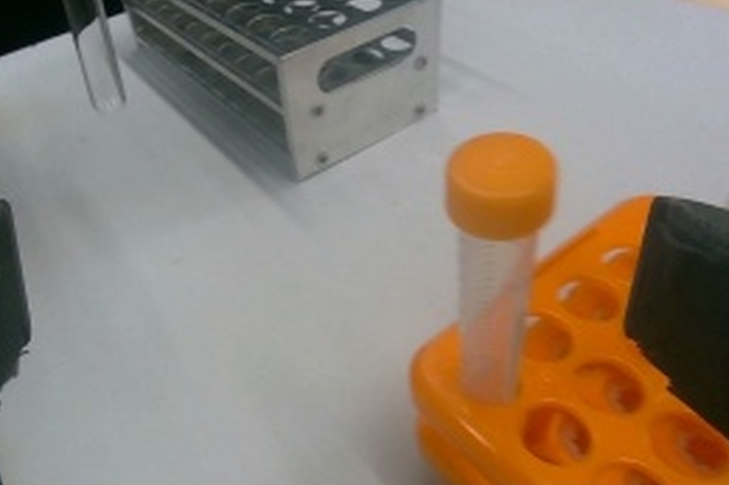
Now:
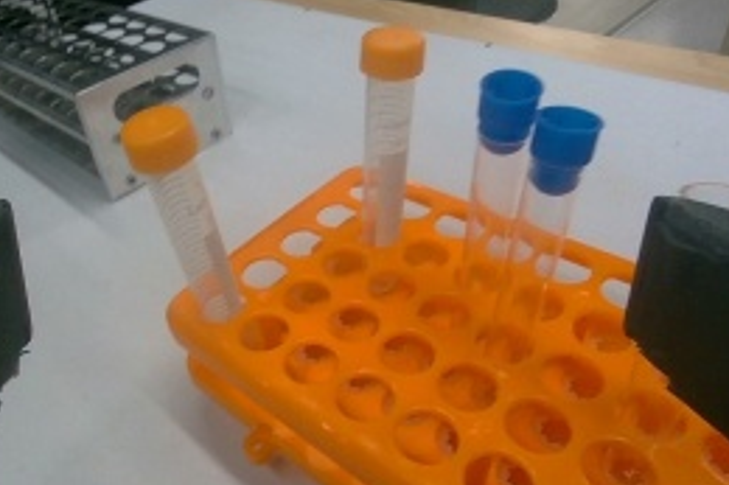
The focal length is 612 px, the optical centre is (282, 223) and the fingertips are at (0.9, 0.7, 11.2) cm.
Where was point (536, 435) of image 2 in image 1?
out of view
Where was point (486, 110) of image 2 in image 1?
out of view
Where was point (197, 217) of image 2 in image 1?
[514, 293]
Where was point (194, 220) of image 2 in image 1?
[513, 297]
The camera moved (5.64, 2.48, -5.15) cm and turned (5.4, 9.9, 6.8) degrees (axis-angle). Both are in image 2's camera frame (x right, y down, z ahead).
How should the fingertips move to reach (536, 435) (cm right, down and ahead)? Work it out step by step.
Same point in image 1: out of view, so can't triangulate
Depth ≈ 17.8 cm
Right of the camera = (x - centre x) × depth / focal length = (536 - 282) × 17.8 / 612 = 7.4 cm
Down from the camera = (y - centre y) × depth / focal length = (435 - 223) × 17.8 / 612 = 6.2 cm
From the fingertips = (right, down, depth) - fingertips = (7.4, 6.2, 17.8) - (0.9, 0.7, 11.2) = (6.5, 5.5, 6.6) cm
Between the fingers? no
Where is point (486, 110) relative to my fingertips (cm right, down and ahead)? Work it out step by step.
Same point in image 1: out of view, so can't triangulate
Depth ≈ 16.6 cm
Right of the camera = (x - centre x) × depth / focal length = (486 - 282) × 16.6 / 612 = 5.5 cm
Down from the camera = (y - centre y) × depth / focal length = (110 - 223) × 16.6 / 612 = -3.1 cm
From the fingertips = (right, down, depth) - fingertips = (5.5, -3.1, 16.6) - (0.9, 0.7, 11.2) = (4.6, -3.8, 5.4) cm
Between the fingers? no
